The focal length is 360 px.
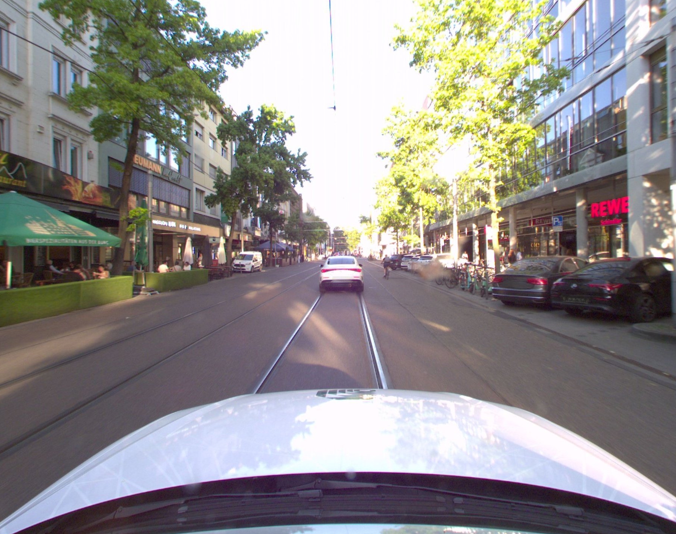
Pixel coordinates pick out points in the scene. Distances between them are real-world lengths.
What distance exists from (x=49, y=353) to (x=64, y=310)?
5665 millimetres

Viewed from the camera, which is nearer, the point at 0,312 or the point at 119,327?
the point at 119,327

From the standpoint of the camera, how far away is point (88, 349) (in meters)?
6.20

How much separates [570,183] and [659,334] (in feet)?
33.3

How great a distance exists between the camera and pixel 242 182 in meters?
27.1

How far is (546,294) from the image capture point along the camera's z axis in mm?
9838

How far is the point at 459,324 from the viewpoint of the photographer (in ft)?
26.5

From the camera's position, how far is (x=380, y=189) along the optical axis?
43.2 m

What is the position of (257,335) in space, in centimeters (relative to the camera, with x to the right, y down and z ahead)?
(-154, 127, 702)

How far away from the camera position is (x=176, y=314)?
9.88 meters

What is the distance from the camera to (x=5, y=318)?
344 inches

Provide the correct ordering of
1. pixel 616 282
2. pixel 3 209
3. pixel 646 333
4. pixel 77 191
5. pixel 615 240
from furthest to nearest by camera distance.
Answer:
pixel 615 240 > pixel 77 191 > pixel 3 209 > pixel 616 282 > pixel 646 333

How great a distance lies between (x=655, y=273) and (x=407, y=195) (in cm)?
1993

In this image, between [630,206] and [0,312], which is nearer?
[0,312]

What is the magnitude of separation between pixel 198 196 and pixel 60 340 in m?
29.1

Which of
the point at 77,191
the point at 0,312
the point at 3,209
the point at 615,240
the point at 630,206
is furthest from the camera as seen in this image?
the point at 615,240

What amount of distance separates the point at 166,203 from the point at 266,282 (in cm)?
1219

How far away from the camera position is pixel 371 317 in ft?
28.9

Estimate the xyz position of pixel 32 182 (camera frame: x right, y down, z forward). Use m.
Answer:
(-10.84, -2.98, 12.91)

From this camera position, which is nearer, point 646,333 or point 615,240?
point 646,333

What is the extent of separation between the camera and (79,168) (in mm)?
18352

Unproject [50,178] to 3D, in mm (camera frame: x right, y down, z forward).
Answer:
(-10890, -3327, 13737)

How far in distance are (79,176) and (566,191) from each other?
76.2ft
